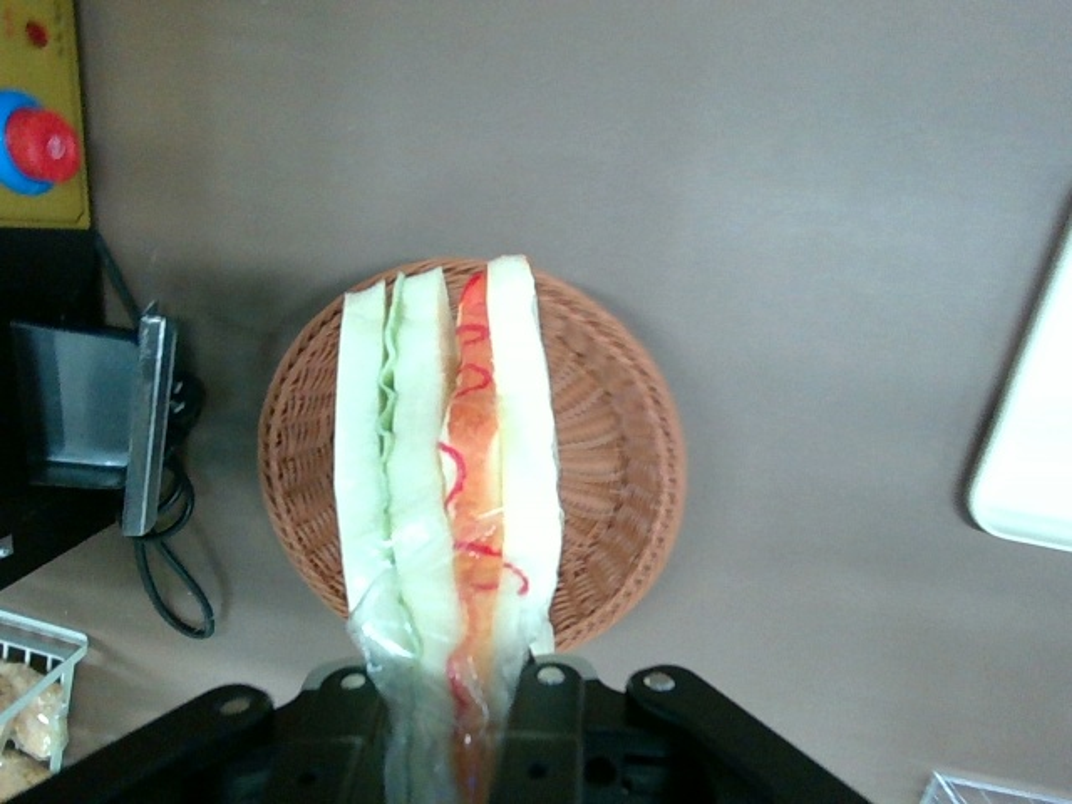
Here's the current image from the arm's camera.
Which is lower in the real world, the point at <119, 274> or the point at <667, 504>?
Of the point at <119, 274> and the point at <667, 504>, the point at <119, 274> is lower.

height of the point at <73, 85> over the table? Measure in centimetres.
Relative to the table, the height of the point at <73, 85> is 1.7 centimetres.

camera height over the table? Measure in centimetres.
The lens's height over the table is 46.5 centimetres.

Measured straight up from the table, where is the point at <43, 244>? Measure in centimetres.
The point at <43, 244> is 5.4 centimetres above the table.

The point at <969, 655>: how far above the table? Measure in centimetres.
Measured up from the table, the point at <969, 655> is at 0.0 centimetres.

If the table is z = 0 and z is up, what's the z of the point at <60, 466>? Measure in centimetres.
The point at <60, 466> is 7.1 centimetres above the table.

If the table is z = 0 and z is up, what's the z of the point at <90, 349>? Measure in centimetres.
The point at <90, 349> is 7.0 centimetres above the table.

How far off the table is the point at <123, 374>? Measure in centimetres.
Relative to the table, the height of the point at <123, 374> is 6.6 centimetres.

